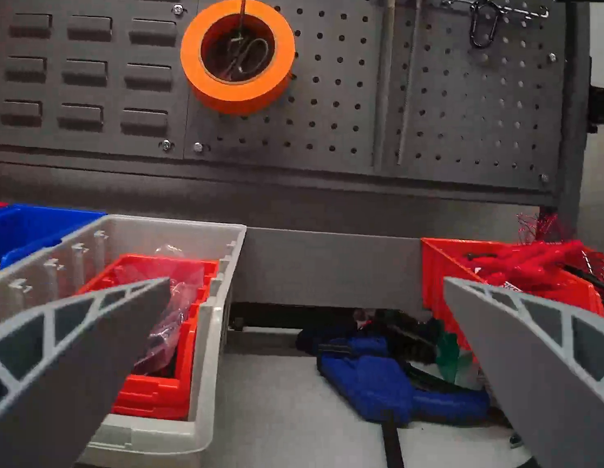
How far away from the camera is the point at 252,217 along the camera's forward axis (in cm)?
46.2

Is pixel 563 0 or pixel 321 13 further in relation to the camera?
pixel 321 13

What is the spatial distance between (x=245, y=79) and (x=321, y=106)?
0.09 m

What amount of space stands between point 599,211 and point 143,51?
0.72 meters

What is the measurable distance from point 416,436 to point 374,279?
0.525 ft

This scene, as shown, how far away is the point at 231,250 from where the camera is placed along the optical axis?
1.199 ft

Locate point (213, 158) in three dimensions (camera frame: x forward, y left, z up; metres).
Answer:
(0.440, 0.099, 0.082)

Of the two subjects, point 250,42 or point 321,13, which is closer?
point 250,42

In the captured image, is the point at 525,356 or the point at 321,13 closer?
the point at 525,356

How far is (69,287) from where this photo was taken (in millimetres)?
312

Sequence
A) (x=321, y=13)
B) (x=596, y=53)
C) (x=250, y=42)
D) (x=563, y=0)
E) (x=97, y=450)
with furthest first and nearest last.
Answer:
(x=596, y=53), (x=321, y=13), (x=250, y=42), (x=563, y=0), (x=97, y=450)

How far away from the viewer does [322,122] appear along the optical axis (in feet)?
1.45

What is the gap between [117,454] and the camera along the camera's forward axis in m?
0.22

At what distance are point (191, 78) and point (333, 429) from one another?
347 mm

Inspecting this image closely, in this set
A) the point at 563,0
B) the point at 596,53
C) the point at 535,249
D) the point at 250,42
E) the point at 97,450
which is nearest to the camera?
the point at 97,450

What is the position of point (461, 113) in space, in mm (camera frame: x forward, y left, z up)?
(451, -190, 139)

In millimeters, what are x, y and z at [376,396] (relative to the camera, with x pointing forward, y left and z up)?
(371, -67, -149)

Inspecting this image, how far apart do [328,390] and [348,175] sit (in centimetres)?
23.2

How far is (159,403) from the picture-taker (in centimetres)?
27.5

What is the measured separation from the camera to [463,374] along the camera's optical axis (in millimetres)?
415

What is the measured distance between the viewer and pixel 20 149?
16.72 inches

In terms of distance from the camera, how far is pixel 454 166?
0.46 m

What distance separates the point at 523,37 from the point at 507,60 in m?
0.04
